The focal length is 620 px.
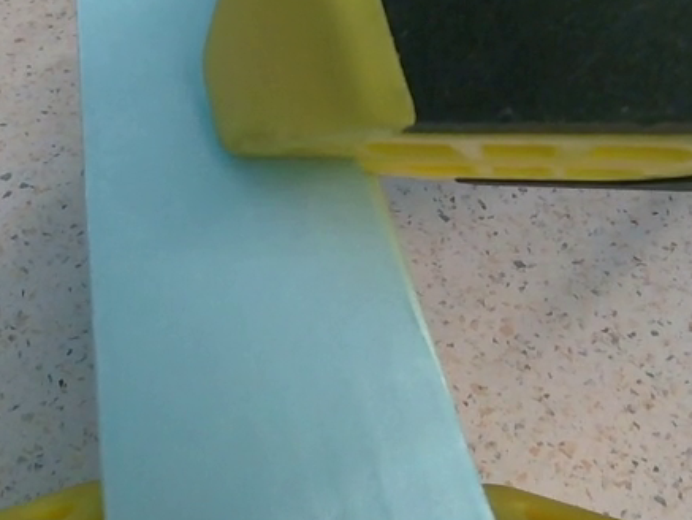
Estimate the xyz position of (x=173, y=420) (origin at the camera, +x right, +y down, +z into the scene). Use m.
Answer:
(-0.020, 0.018, 0.068)

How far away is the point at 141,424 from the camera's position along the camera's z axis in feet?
0.225

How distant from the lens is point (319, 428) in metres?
0.068

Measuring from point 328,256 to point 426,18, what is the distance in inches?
1.28

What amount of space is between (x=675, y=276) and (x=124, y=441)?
209 millimetres

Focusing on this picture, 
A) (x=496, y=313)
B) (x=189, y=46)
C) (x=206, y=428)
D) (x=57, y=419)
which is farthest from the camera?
(x=496, y=313)

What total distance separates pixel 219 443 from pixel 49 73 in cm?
24.6

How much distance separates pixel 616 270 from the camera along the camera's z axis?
0.223 meters

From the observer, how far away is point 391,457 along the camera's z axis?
2.63 inches

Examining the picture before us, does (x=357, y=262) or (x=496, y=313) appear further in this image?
(x=496, y=313)

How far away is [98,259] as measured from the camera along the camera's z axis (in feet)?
0.264

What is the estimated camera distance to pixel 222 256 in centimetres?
7.8

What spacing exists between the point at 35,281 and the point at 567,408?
177 mm

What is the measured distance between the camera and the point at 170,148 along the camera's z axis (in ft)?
0.288

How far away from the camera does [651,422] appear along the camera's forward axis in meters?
0.191

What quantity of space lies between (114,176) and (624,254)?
0.632 ft

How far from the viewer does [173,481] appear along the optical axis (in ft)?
0.213

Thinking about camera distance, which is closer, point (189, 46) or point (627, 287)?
point (189, 46)

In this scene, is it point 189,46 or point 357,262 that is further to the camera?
point 189,46

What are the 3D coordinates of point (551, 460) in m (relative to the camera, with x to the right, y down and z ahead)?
(0.059, 0.058, 0.181)

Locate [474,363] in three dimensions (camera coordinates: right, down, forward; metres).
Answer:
(0.040, 0.033, 0.197)

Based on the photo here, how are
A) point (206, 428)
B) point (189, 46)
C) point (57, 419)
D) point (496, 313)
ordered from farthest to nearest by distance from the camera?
point (496, 313) → point (57, 419) → point (189, 46) → point (206, 428)

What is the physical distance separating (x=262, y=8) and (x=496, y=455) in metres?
0.150
